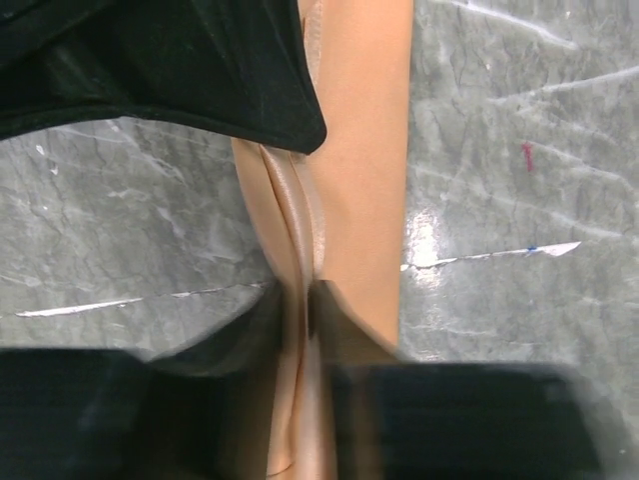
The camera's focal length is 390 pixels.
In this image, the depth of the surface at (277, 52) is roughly 5 in.
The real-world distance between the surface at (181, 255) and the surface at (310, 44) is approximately 5 in.
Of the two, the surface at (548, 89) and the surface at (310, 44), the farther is the surface at (548, 89).
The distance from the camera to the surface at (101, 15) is 3 in.
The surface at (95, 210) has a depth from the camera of 7 in.
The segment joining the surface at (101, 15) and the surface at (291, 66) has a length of 2 in.
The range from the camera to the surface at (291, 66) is 5 in.
